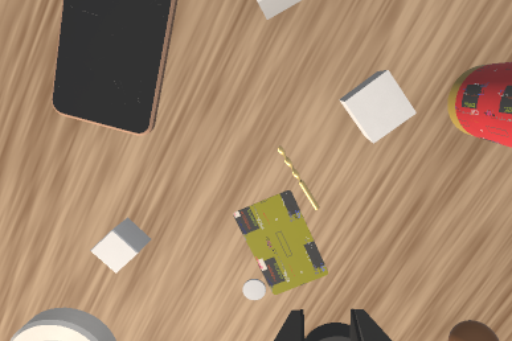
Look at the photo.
Determine the left-right offset of the cube seen at (377, 106) from the fingertips. -> Looks like 4.7 centimetres to the right.
gripper cam: up or down to line up with the cube seen at (377, 106)? -> Should be up.
Tell me the sideways distance I'd have to cover to line up with the coin seen at (254, 288). -> About 4.8 centimetres to the left, I think.
Report the distance the cube seen at (377, 106) lies ahead of the fingertips along the gripper's heading. -> About 15.0 centimetres along the axis.
